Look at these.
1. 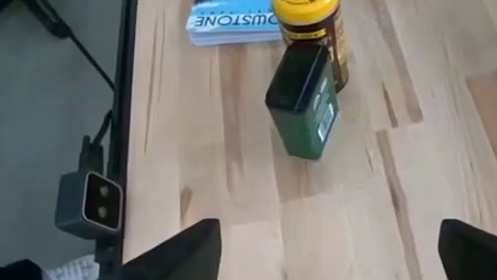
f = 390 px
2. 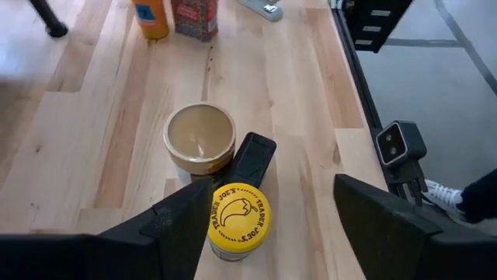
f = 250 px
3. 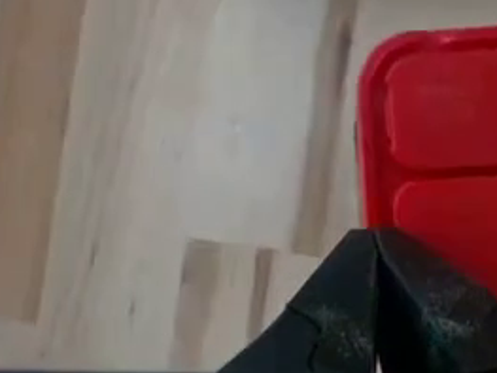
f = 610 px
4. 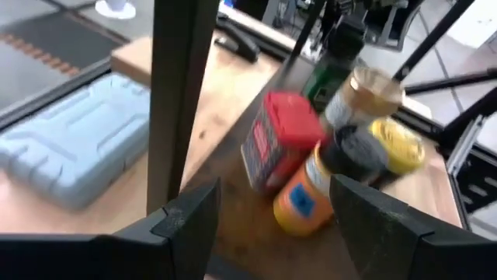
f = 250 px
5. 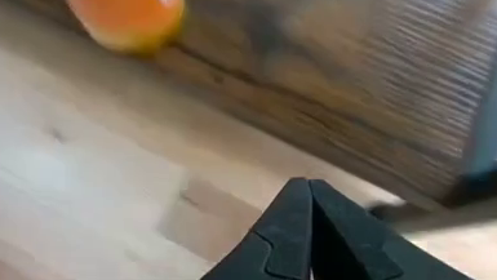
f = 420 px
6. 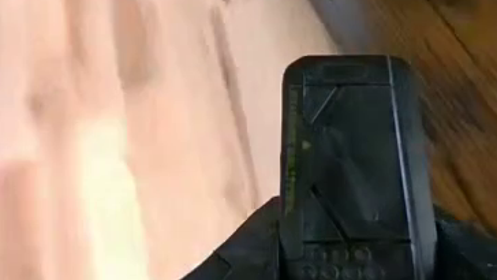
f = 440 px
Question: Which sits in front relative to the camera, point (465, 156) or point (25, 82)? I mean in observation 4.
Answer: point (465, 156)

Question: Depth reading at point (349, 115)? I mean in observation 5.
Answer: around 181 mm

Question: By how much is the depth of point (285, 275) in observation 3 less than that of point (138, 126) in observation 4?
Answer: 155 mm

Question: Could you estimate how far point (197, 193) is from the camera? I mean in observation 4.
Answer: around 87 mm

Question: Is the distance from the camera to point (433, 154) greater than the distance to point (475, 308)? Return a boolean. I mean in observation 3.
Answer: true

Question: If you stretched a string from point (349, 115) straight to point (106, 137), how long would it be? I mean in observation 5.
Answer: around 177 mm

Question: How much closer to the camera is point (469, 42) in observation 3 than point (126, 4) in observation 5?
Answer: 48 mm

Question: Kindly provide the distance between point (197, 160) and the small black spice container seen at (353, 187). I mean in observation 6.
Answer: around 274 mm

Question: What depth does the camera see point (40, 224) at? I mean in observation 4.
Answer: around 278 mm

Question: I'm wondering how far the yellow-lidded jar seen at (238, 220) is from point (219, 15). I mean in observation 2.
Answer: around 403 mm

